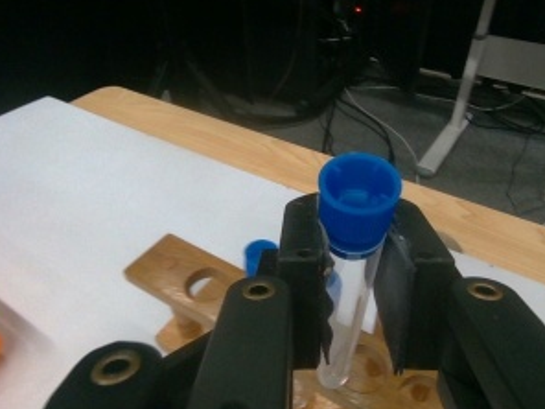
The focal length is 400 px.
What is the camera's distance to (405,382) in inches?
6.07

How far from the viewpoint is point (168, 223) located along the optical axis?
37.9 centimetres

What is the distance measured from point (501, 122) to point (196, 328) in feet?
5.862

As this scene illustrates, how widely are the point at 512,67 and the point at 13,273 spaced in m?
1.593

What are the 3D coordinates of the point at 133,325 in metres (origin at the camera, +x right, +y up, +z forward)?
(-0.100, -0.088, 0.299)

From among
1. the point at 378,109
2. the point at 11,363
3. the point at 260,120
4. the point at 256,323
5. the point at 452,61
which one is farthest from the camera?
the point at 452,61

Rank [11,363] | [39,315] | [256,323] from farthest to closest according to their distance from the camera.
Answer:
[39,315], [11,363], [256,323]

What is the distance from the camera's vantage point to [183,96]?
1.650m

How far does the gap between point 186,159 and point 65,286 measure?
18.4cm

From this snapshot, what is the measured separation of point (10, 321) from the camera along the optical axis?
308 millimetres

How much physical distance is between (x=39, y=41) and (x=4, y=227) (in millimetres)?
1030

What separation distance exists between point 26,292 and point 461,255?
35.3 cm

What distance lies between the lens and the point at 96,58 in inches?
54.06

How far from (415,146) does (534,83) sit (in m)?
0.471

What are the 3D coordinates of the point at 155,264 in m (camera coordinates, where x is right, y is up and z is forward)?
(-0.064, -0.033, 0.228)

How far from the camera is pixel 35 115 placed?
0.548 meters

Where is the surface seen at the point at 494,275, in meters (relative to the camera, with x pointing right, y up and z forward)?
(0.181, -0.058, 0.309)

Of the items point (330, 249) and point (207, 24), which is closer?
point (330, 249)

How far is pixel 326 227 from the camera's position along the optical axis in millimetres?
76

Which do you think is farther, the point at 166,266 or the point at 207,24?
the point at 207,24

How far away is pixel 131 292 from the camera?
0.322m

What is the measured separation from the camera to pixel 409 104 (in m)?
1.824

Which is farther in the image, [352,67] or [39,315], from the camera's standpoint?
[352,67]
